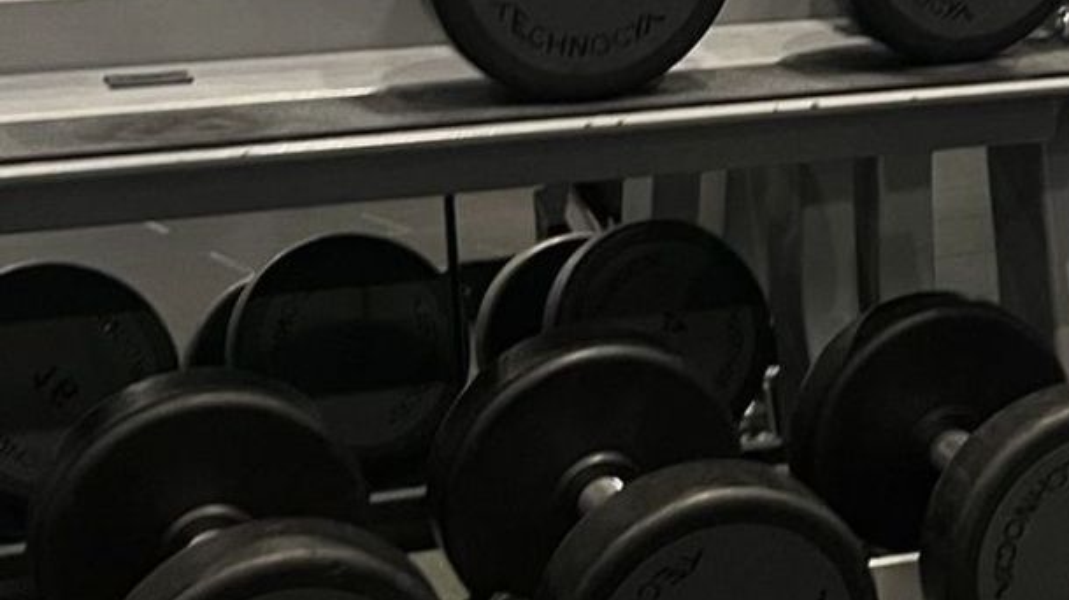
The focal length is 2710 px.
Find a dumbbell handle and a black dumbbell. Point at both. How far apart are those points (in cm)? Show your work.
Dumbbell handle: pixel (200, 527), depth ≈ 128.5 cm
Black dumbbell: pixel (652, 571), depth ≈ 118.8 cm
Offset across the image ≈ 21.4 cm
Depth offset = 128.5 − 118.8 = 9.7 cm
Distance = √(offset across the image² + depth offset²) = √(21.4² + 9.7²) = 23.5 cm
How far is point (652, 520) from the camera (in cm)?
118.4
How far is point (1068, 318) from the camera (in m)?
1.42
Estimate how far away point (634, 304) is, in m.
1.65
